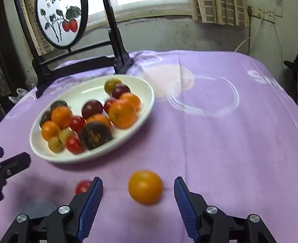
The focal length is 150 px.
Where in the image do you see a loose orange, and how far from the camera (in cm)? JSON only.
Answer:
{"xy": [145, 187], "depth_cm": 14.5}

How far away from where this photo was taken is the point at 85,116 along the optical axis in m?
0.254

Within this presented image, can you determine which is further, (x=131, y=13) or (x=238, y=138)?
(x=131, y=13)

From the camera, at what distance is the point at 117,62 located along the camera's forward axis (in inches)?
15.70

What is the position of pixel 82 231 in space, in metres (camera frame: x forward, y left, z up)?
(0.057, 0.033, -0.055)

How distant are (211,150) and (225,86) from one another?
175 millimetres

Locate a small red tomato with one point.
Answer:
[83,187]

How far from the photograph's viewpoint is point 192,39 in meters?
0.901

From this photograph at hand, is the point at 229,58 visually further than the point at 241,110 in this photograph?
Yes

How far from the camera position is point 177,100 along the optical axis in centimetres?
28.6

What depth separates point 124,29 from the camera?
36.26 inches

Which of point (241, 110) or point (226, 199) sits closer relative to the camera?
point (226, 199)

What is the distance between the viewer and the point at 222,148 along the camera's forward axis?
194 mm

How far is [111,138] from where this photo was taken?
205mm

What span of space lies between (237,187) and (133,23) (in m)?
1.067

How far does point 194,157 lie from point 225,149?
0.153ft

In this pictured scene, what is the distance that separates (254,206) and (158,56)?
1.569 ft

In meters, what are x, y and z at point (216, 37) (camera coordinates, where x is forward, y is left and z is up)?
(0.841, -0.453, 0.566)

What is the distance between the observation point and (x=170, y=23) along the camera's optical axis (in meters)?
0.854
